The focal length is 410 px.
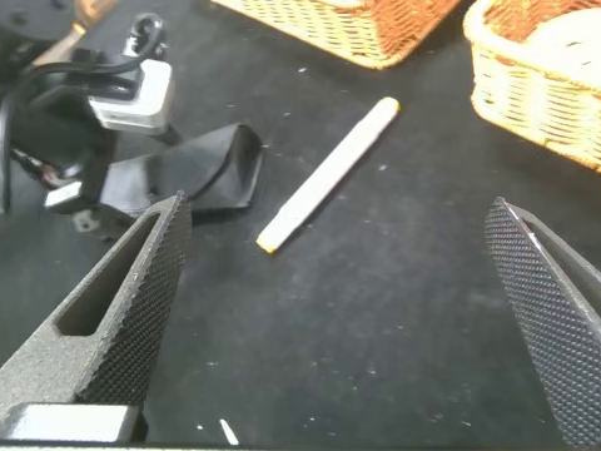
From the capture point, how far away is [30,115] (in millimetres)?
251

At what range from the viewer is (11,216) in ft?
1.638

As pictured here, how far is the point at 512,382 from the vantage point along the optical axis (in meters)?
0.204

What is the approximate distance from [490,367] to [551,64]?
16.2 cm

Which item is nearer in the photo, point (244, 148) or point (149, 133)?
point (149, 133)

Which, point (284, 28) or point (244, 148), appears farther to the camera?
point (284, 28)

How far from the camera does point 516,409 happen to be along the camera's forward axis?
19.8 centimetres

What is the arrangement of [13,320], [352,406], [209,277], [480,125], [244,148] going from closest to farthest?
[352,406] → [480,125] → [209,277] → [244,148] → [13,320]

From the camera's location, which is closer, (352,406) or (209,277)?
(352,406)

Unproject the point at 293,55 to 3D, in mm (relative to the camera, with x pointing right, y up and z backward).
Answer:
(-7, 174, -418)

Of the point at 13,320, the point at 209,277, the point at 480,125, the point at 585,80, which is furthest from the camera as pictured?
the point at 13,320

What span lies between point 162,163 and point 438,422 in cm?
29.4

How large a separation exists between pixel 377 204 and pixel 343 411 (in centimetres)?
13.8

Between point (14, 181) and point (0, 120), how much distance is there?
0.365 metres

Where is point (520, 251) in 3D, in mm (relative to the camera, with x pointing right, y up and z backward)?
(53, -6, -96)

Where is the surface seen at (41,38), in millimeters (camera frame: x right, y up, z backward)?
(-137, 99, -217)

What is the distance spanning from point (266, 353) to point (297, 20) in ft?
1.027

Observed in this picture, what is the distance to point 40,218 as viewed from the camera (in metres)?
0.469

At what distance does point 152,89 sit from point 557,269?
0.238 metres

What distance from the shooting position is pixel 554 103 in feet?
0.742

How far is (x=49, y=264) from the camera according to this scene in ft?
1.378

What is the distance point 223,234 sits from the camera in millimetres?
340

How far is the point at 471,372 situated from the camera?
214 millimetres
